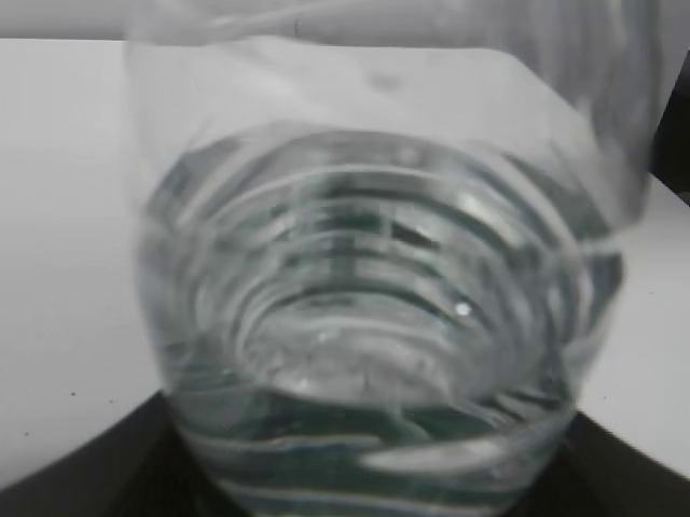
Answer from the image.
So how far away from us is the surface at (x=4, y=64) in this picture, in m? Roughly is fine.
Depth: 0.41 metres.

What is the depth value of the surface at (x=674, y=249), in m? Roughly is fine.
0.25 metres, roughly.

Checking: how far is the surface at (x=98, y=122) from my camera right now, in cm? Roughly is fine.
The surface at (x=98, y=122) sits about 33 centimetres away.

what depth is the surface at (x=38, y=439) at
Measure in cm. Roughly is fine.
Around 15 centimetres.

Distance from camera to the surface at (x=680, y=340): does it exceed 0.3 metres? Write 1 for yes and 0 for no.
0

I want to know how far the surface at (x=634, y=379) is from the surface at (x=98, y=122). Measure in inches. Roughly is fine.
The distance is about 12 inches.

